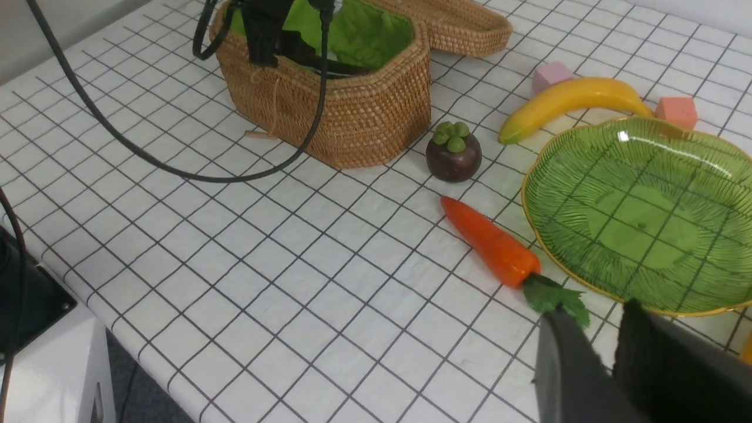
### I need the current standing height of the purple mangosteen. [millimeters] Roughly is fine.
61 mm

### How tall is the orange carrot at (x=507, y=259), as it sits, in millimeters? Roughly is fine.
37 mm

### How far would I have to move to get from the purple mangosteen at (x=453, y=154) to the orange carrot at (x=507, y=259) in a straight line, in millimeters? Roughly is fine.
139 mm

